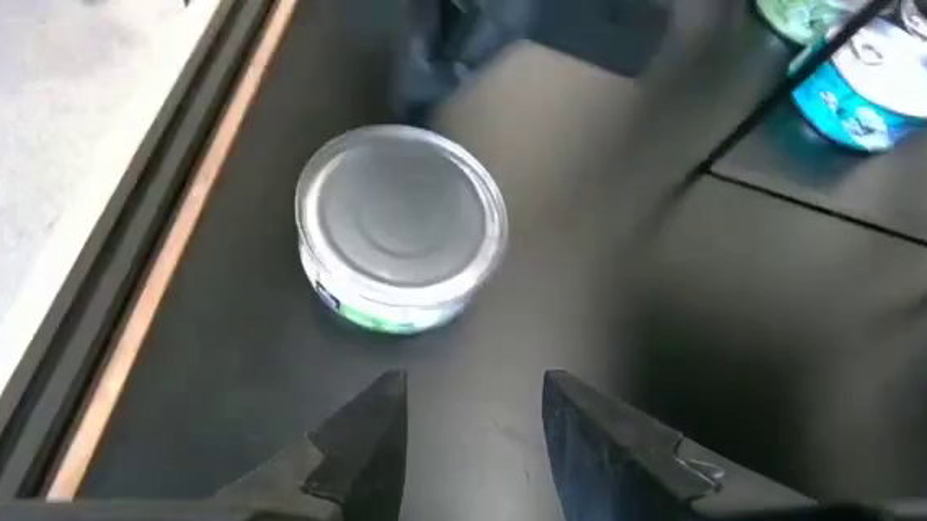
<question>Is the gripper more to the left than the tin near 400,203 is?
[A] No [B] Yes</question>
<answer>A</answer>
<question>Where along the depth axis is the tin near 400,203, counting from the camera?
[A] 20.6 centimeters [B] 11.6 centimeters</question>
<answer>A</answer>
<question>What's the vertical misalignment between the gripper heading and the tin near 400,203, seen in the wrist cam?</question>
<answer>up: 2.0 centimeters</answer>
